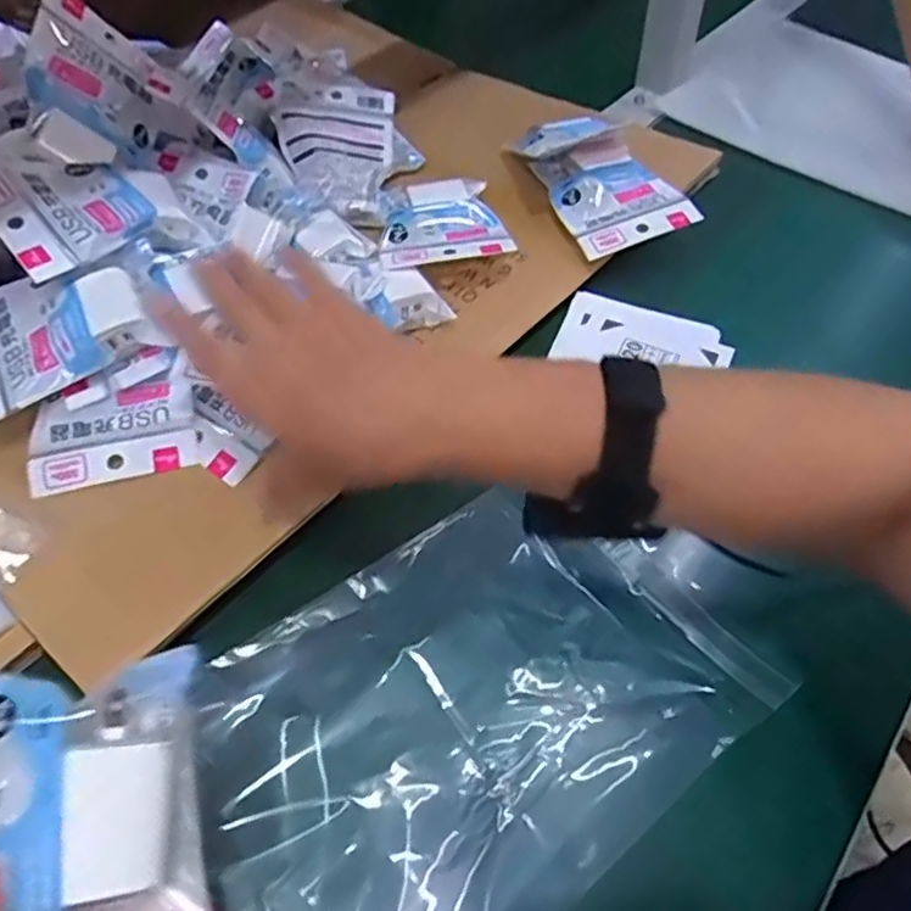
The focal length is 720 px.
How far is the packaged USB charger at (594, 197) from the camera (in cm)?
57.9
